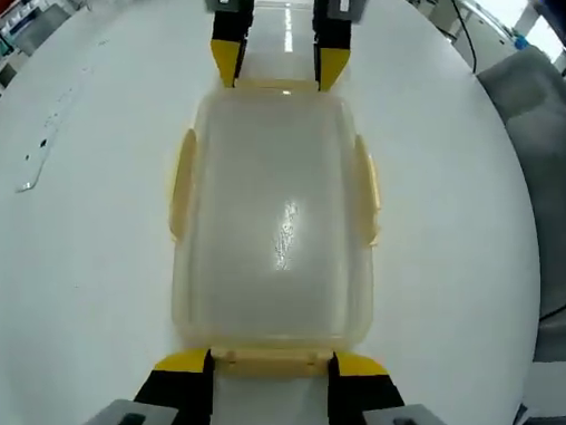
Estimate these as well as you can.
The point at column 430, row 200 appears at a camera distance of 6.1 in.
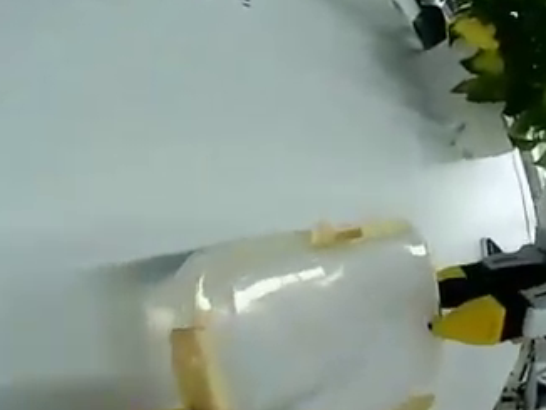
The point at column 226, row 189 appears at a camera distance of 8.6 in.
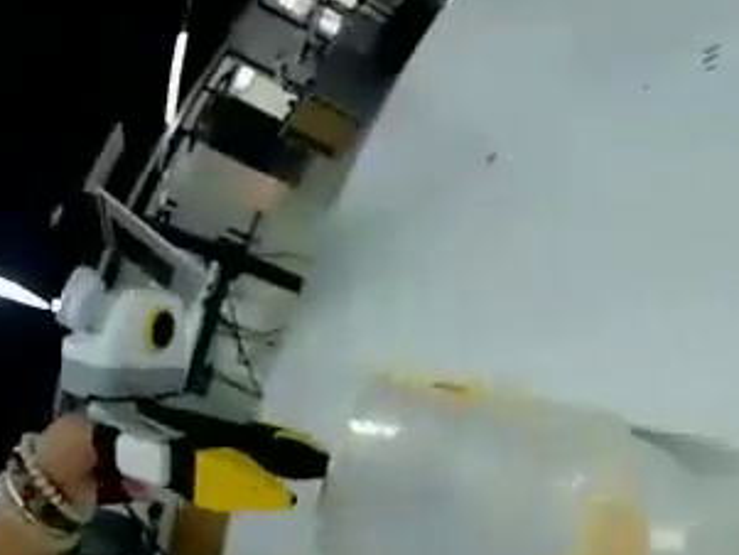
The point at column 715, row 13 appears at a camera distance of 10.3 in.
